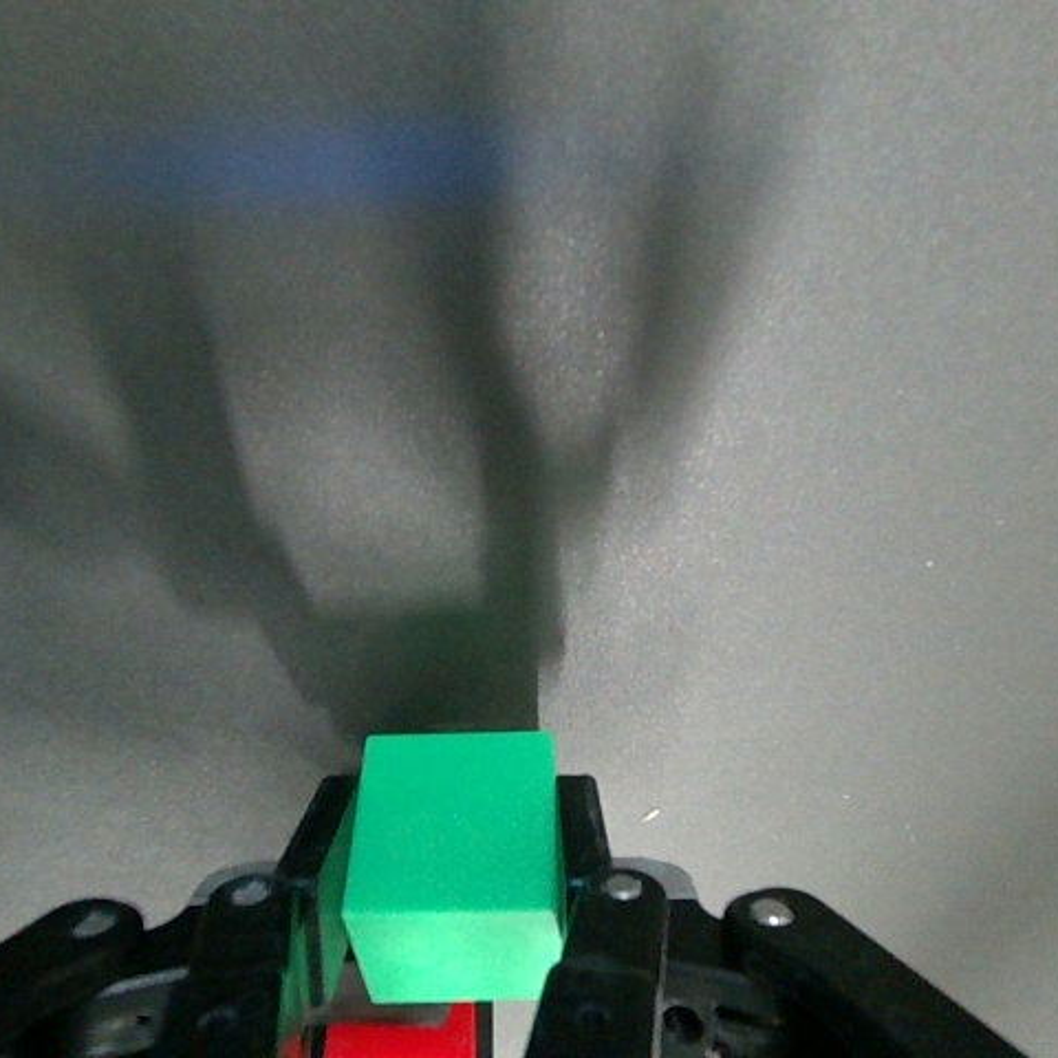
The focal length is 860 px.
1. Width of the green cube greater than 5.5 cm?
no
